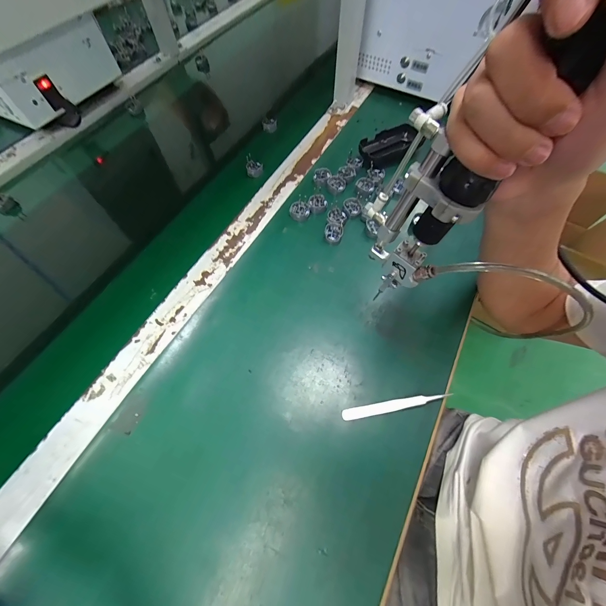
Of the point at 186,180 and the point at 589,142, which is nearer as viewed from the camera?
the point at 589,142

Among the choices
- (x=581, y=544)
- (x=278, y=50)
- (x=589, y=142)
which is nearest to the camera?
(x=589, y=142)

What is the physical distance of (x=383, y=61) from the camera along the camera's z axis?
1.742 ft

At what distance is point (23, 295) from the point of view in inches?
37.93

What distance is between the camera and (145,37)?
717 mm

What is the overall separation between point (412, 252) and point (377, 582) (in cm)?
27.3

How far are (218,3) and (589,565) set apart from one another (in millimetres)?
1408

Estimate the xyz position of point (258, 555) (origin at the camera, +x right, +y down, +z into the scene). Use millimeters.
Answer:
(-38, 214, 240)

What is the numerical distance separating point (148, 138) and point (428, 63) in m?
0.625

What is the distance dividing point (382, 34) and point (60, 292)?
1239 millimetres

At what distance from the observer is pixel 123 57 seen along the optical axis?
65.4cm

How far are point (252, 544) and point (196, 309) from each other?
0.243 metres

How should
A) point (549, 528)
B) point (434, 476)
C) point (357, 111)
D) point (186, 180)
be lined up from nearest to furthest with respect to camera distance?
point (549, 528)
point (434, 476)
point (357, 111)
point (186, 180)

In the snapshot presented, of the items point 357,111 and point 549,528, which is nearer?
point 549,528

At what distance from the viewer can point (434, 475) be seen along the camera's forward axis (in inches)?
16.03

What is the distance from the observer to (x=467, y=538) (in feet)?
1.104

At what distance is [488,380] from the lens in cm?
101.6

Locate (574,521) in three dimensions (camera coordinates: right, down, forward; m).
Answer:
(0.242, 0.195, 0.252)

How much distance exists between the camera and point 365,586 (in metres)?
0.231

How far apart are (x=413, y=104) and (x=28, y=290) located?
1.278m

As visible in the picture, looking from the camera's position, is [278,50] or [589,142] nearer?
[589,142]

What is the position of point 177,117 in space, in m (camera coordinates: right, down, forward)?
(-0.435, -0.641, 0.977)

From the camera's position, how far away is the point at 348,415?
0.289 m
